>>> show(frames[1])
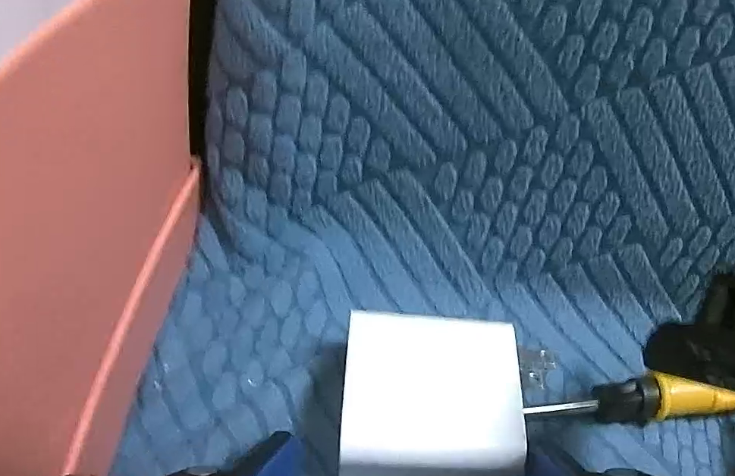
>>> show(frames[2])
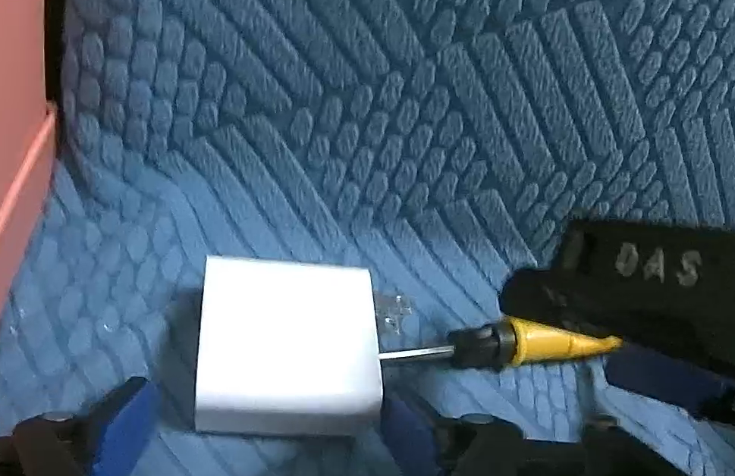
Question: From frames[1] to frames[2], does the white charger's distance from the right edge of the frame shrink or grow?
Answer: grow

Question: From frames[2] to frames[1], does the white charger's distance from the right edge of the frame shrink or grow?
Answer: shrink

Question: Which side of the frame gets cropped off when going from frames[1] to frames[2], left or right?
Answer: left

